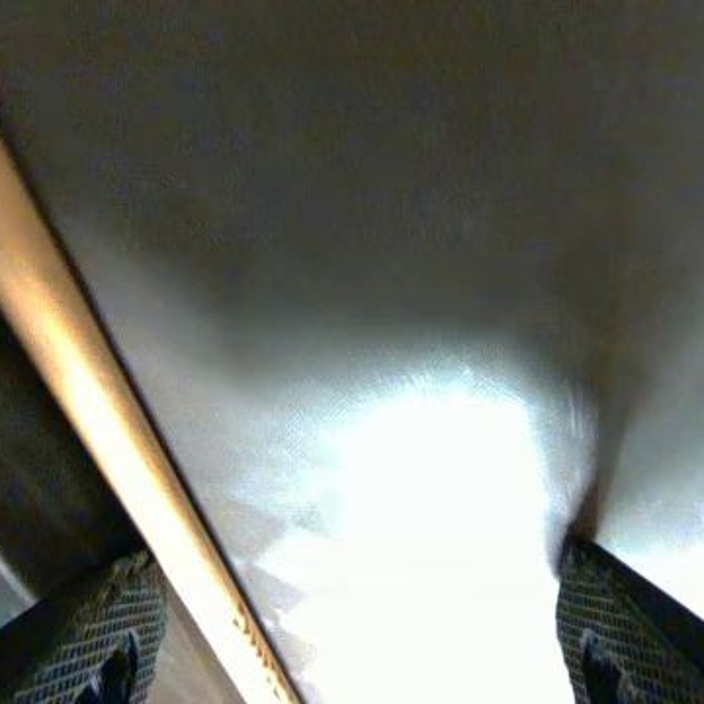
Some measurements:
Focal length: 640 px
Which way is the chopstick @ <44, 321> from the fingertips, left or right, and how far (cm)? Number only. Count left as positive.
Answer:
3.4
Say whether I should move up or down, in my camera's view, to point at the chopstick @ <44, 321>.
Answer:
up
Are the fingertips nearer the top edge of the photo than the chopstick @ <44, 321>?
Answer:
no
